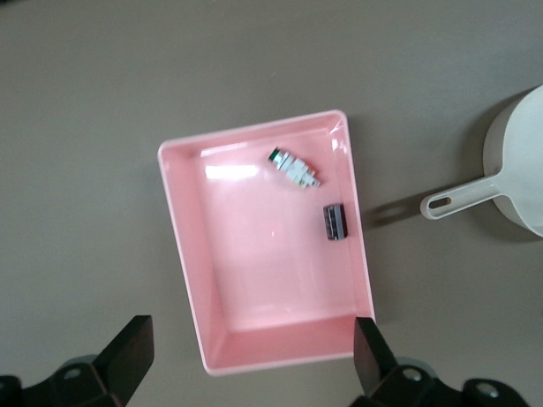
What's the distance between the spot at pixel 419,202 and the spot at pixel 57,183?
[1] 119.5 centimeters [2] 57.5 centimeters [3] 248.5 centimeters
[2]
how far between the spot at pixel 540,392 and the spot at pixel 27,312
[1] 26.5 centimeters [2] 14.7 centimeters [3] 86.1 centimeters [4] 47.7 centimeters
[3]
What distance is the spot at pixel 27,312 from the camera at?
[1] 57.8 centimeters [2] 36.6 centimeters
[1]
How far back from the lens is the spot at pixel 57,183?
[1] 32.2 centimeters [2] 55.2 centimeters
[2]
Checking: how far is the spot at pixel 419,202 from my camera right now?
[1] 106.9 centimeters [2] 25.7 centimeters [3] 218.2 centimeters [4] 52.4 centimeters
[4]
The spot at pixel 209,93 from the spot at pixel 524,144, distance?
[1] 161.8 centimeters [2] 47.5 centimeters [3] 87.7 centimeters
[2]
